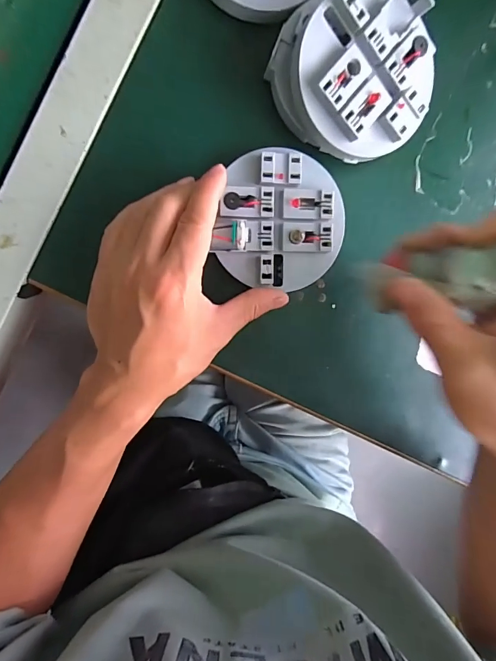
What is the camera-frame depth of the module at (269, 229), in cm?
27.4
